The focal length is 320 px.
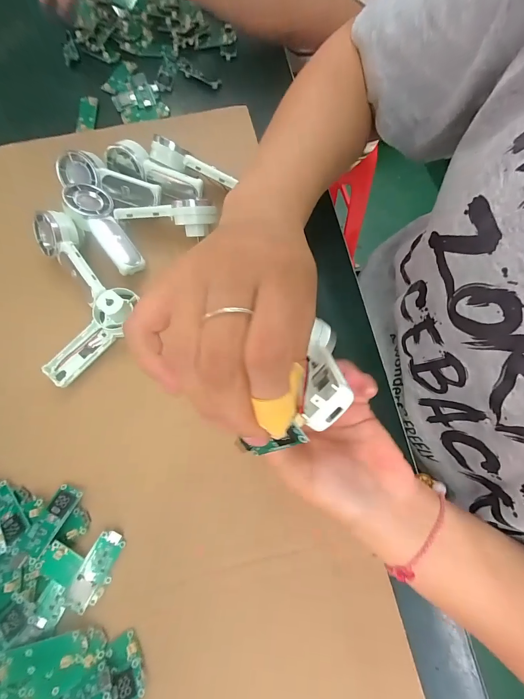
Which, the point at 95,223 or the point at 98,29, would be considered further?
the point at 98,29

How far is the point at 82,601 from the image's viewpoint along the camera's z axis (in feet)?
0.699

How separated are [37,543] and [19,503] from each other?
0.113 feet

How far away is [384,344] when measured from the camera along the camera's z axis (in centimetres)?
32.0

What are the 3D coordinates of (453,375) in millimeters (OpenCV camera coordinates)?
(126, 17, 211)

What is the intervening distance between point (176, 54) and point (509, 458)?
0.527m

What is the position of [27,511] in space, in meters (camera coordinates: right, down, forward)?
(-0.166, 0.114, 0.226)

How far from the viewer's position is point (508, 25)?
0.545 feet

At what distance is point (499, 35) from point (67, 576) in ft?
1.360

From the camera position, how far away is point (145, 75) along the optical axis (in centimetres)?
36.9

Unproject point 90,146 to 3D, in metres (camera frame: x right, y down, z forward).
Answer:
(-0.190, -0.225, 0.354)

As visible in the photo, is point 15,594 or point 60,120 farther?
point 60,120

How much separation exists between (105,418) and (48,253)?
15.7 centimetres

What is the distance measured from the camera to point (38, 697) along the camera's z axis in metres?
0.193

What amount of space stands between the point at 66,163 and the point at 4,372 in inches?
7.83

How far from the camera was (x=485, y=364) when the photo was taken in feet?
0.614

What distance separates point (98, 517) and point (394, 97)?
37.5cm

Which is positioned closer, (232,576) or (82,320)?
(232,576)

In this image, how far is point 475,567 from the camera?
0.597 feet

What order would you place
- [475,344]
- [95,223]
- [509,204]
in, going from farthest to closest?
1. [95,223]
2. [475,344]
3. [509,204]

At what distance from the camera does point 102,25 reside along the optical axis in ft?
1.286

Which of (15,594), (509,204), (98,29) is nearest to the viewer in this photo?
(509,204)

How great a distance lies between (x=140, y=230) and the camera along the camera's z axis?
30.4 cm
